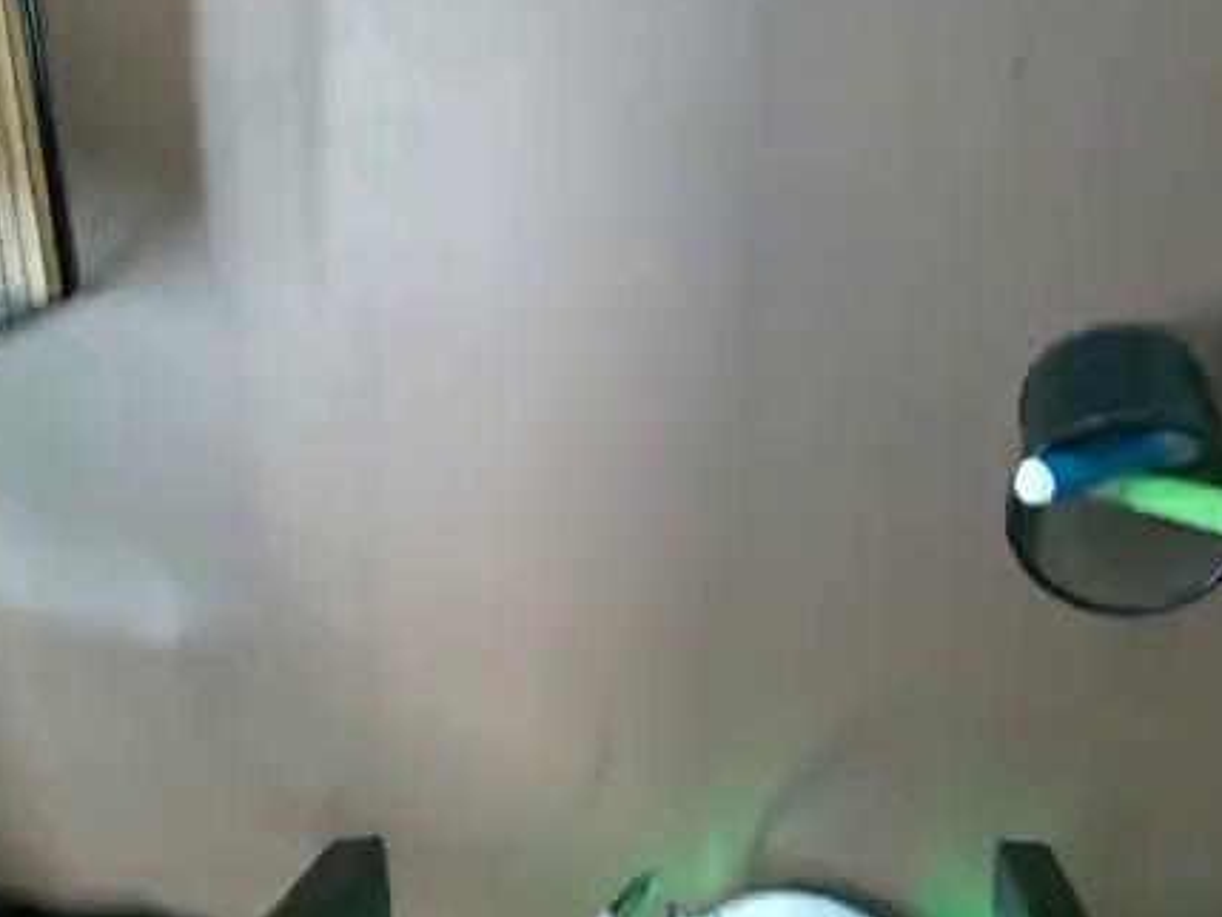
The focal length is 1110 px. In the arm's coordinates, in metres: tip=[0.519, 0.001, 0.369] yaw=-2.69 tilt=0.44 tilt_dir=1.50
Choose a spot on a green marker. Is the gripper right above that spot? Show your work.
Green marker: at (1200, 508)
Going straight down, the gripper lands at: (935, 198)
Gap right in the image: about 0.112 m
Gap up in the image: about -0.085 m
Image right, in the arm's axes = (cos(yaw), sin(yaw)) = (cos(-2.69), sin(-2.69)) = (-0.900, -0.436)
Image up, in the arm's axes = (-sin(yaw), cos(yaw)) = (0.436, -0.900)
Move = gap right * image right + gap up * image up = 0.112 * (-0.900, -0.436) + (-0.085) * (0.436, -0.900) = (-0.138, 0.028) m
New position = tip + move = (0.519, 0.001) + (-0.138, 0.028) = (0.381, 0.029) m
Length of the move = sqrt((-0.138)^2 + 0.028^2) = 0.141 m
Lined up (within 0.02 m)? 0.141 >= 0.02, so no
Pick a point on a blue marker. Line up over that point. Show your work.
Blue marker: at (1055, 474)
Going straight down, the gripper lands at: (935, 198)
Gap right in the image: about 0.058 m
Gap up in the image: about -0.073 m
Image right, in the arm's axes = (cos(yaw), sin(yaw)) = (cos(-2.69), sin(-2.69)) = (-0.900, -0.436)
Image up, in the arm's axes = (-sin(yaw), cos(yaw)) = (0.436, -0.900)
Move = gap right * image right + gap up * image up = 0.058 * (-0.900, -0.436) + (-0.073) * (0.436, -0.900) = (-0.084, 0.040) m
New position = tip + move = (0.519, 0.001) + (-0.084, 0.040) = (0.435, 0.041) m
Length of the move = sqrt((-0.084)^2 + 0.040^2) = 0.093 m
Lined up before the move (within 0.02 m)? 0.093 >= 0.02, so no
